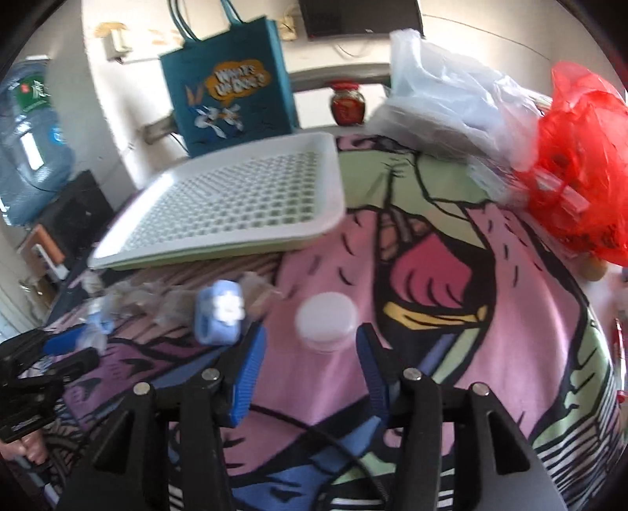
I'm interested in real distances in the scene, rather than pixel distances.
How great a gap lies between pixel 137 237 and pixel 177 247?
0.152 meters

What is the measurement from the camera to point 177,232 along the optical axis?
0.243 metres

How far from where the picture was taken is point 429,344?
12.6 centimetres

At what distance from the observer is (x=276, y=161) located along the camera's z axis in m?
0.331

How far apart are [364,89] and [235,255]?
19.92 inches

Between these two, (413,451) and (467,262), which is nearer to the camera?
(413,451)

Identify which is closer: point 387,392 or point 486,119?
point 387,392

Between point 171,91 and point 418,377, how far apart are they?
23.86 inches

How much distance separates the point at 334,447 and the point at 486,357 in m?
0.101

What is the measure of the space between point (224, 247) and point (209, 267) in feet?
0.161

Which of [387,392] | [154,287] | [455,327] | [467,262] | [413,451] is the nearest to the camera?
[413,451]

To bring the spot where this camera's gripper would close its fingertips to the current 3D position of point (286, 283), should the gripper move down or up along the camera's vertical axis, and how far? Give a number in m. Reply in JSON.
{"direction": "up", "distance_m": 0.023}

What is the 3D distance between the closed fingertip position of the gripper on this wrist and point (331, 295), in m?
0.030

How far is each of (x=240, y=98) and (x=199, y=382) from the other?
519 mm

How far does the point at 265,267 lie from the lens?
19.7 centimetres

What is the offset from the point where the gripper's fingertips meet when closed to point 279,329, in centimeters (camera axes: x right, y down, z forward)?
(-2.2, 0.6, 2.4)

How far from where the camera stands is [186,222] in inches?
10.13

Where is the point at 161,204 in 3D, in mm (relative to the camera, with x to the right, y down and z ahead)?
(-235, -96, 318)

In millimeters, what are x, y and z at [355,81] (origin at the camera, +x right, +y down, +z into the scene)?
(102, -427, 435)

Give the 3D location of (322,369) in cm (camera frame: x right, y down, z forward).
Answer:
(0.6, 5.9, 12.9)

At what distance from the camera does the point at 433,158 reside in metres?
0.284

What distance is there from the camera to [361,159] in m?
0.311

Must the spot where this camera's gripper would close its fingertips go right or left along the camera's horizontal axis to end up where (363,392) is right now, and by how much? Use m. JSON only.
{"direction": "right", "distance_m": 0.027}

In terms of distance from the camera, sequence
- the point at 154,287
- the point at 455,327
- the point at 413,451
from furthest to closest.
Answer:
the point at 154,287
the point at 455,327
the point at 413,451

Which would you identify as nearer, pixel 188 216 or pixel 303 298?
pixel 303 298

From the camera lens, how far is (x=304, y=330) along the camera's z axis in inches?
5.42

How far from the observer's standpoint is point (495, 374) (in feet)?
0.329
